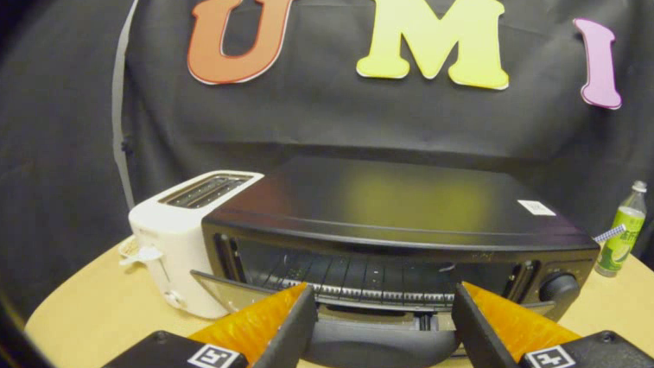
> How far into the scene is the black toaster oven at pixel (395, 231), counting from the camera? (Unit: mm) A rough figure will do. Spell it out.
One hundred eighty millimetres
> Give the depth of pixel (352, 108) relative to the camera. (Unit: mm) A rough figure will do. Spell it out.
Five hundred forty-eight millimetres
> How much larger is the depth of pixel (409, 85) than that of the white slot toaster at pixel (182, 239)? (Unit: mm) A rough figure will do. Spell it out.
Two hundred seventy-six millimetres
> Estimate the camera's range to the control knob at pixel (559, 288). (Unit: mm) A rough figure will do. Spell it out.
One hundred thirty-eight millimetres
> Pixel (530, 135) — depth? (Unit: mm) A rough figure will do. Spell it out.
Four hundred seventy-seven millimetres
